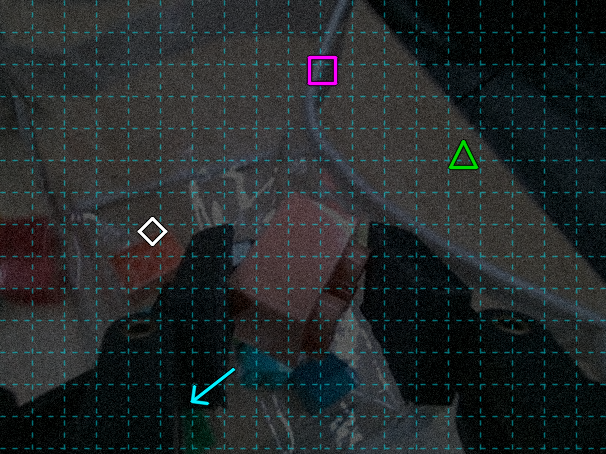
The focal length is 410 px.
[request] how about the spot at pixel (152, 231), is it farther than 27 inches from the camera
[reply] No.
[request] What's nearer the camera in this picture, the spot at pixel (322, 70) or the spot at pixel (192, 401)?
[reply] The spot at pixel (192, 401).
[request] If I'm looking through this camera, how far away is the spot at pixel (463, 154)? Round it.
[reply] 17 inches.
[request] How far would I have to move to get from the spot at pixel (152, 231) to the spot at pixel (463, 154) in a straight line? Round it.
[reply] 12 inches.
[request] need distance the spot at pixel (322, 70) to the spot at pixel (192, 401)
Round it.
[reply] 5 inches.
